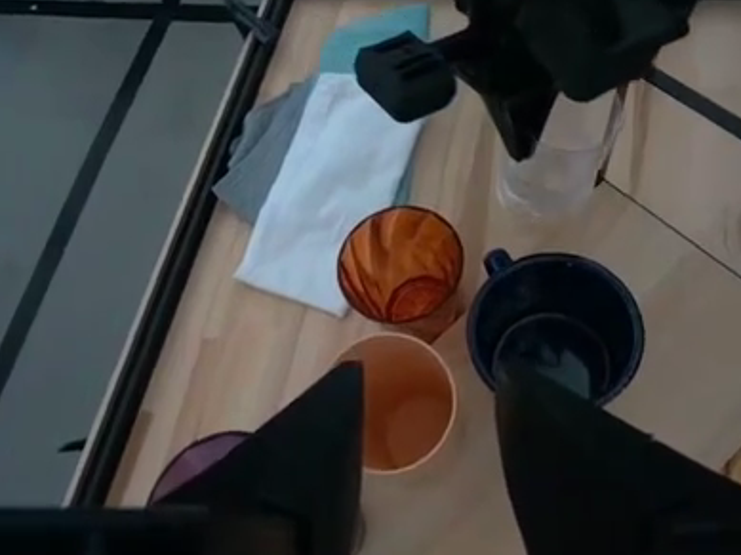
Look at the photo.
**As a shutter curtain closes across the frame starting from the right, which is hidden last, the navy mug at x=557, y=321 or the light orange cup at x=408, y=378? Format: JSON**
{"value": "the light orange cup"}

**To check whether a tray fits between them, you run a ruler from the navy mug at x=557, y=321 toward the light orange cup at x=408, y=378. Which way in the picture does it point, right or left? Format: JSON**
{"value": "left"}

